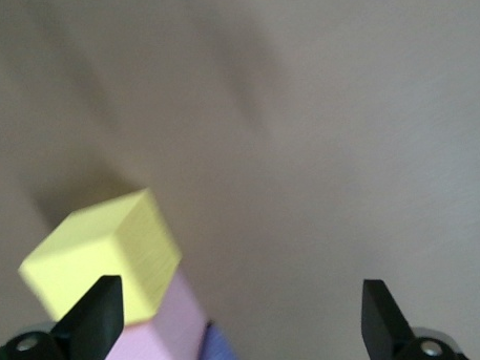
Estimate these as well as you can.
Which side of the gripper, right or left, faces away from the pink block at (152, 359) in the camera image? right
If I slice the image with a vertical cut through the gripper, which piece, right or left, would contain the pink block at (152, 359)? left
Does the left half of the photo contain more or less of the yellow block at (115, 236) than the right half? more
